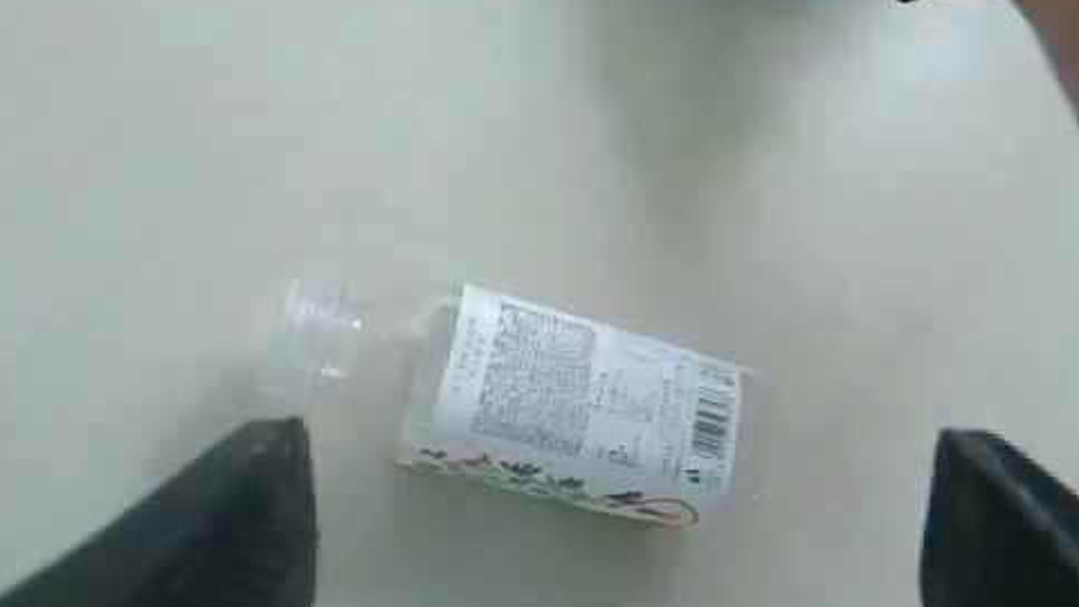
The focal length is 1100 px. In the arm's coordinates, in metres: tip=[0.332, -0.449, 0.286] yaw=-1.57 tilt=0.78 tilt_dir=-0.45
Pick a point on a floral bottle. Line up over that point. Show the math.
Floral bottle: pixel (585, 408)
Spot straight below the gripper: (274, 564)
Error right in the picture ≈ 0.090 m
Error up in the picture ≈ 0.050 m
Picture right, in the arm's axes = (cos(yaw), sin(yaw)) = (cos(-1.57), sin(-1.57)) = (0.001, -1.000)
Picture up, in the arm's axes = (-sin(yaw), cos(yaw)) = (1.000, 0.001)
Move = error right × picture right + error up × picture up = 0.090 × (0.001, -1.000) + 0.050 × (1.000, 0.001) = (0.050, -0.090) m
Target = tip + move = (0.332, -0.449) + (0.050, -0.090) = (0.382, -0.539) m
Distance to move = √(0.050² + (-0.090)²) = 0.103 m
Already lined up (within 0.02 m)? 0.103 ≥ 0.02, so no
